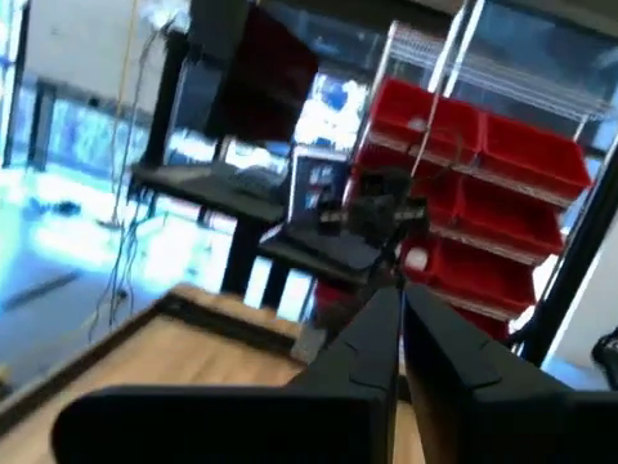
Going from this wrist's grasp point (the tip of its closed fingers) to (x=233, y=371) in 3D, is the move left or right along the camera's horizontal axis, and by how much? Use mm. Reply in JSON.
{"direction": "left", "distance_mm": 159}

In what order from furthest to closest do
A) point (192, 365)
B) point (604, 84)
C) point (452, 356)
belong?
point (604, 84) → point (192, 365) → point (452, 356)

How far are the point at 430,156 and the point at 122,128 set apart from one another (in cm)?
254.9

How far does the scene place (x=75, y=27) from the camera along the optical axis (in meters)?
3.293

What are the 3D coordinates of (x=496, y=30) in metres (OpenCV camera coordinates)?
(1.355, -1.461, 2.888)

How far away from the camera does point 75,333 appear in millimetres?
2074

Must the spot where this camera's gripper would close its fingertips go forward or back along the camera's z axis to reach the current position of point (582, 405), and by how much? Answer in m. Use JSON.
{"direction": "back", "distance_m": 0.076}

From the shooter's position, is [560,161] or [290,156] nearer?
[290,156]

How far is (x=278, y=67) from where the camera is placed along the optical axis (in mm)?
1396

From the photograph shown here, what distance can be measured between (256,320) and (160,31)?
9.672 feet

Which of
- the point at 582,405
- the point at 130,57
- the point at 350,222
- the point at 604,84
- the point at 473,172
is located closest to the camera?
the point at 582,405

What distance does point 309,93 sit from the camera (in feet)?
5.483

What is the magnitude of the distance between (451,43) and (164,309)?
2.392 meters

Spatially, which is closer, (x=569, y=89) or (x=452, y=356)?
(x=452, y=356)

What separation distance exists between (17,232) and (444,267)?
8.953ft

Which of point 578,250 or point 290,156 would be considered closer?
point 578,250

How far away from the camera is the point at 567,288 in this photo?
77.5 cm

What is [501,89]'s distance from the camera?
8.041 ft

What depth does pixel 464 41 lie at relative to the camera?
2.911 metres

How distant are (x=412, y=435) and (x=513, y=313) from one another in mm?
1761

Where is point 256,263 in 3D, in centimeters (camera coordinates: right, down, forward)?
(-14.7, 9.2, 122.6)

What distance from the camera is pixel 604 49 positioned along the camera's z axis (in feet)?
8.942

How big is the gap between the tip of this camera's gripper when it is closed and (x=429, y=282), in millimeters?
2265

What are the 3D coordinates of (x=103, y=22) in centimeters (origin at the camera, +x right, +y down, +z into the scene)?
(-151.2, -155.2, 325.7)

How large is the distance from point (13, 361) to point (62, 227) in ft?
5.218

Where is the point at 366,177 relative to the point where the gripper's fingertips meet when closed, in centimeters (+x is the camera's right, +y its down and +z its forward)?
(7.7, -11.3, 59.5)

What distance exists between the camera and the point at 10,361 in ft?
5.884
